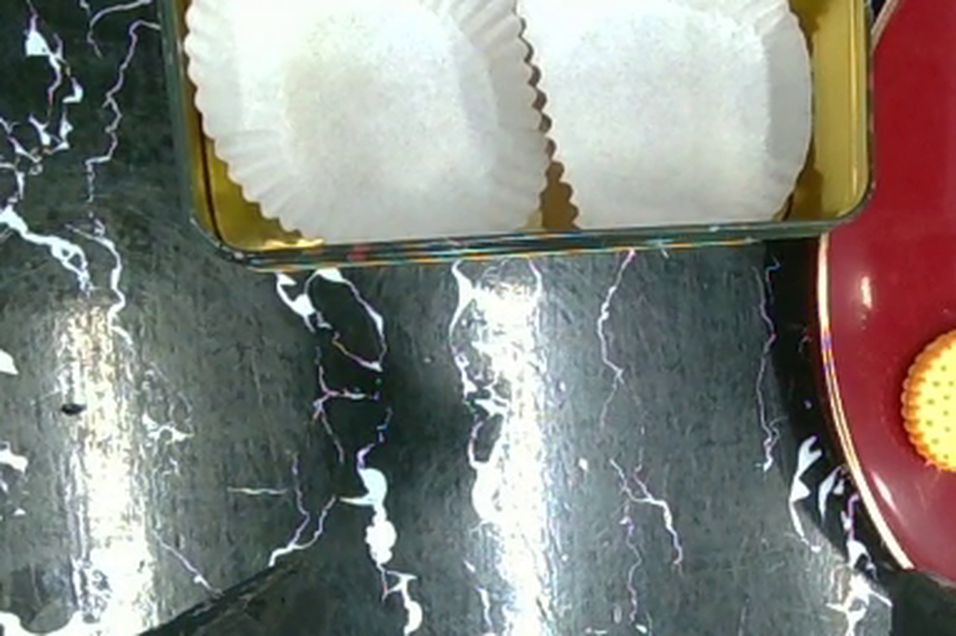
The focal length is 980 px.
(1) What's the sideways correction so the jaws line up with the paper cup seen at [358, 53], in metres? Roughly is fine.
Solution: left by 0.07
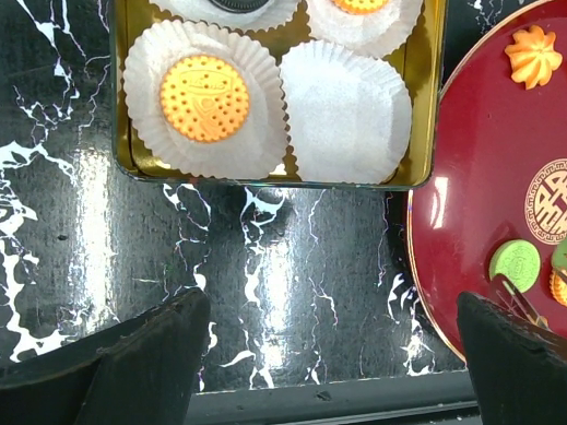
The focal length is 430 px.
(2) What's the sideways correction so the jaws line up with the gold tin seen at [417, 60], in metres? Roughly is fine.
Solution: right by 0.05
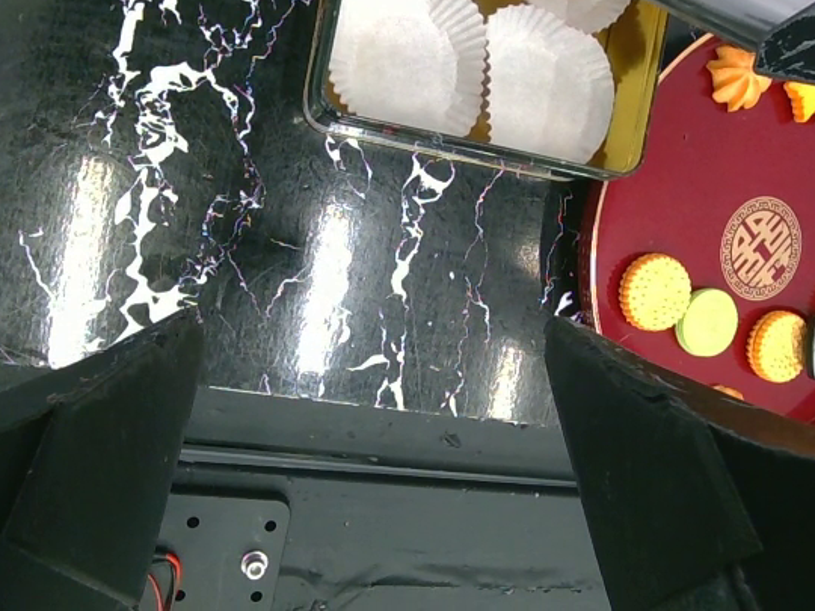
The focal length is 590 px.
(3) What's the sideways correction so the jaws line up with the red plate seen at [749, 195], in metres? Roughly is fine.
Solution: right by 0.24
